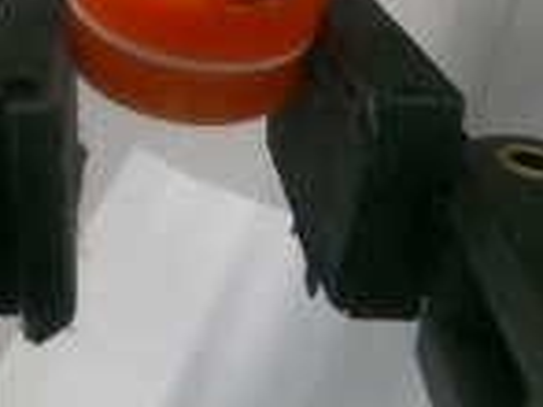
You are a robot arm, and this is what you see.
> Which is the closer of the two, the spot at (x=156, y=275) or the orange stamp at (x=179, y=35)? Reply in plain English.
Out of the spot at (x=156, y=275) and the orange stamp at (x=179, y=35), closest to the camera is the orange stamp at (x=179, y=35).
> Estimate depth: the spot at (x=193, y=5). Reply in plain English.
The camera sees the spot at (x=193, y=5) at a depth of 7.9 cm.
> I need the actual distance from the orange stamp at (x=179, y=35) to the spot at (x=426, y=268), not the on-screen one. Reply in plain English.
distance from the orange stamp at (x=179, y=35) to the spot at (x=426, y=268) is roughly 3.7 cm
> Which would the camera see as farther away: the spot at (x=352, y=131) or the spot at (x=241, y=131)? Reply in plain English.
Of the pair the spot at (x=352, y=131) and the spot at (x=241, y=131), the one farther out is the spot at (x=241, y=131).
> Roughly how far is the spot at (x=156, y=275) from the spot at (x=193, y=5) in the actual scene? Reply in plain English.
Taking depth into account, the spot at (x=156, y=275) and the spot at (x=193, y=5) are 9.7 cm apart.
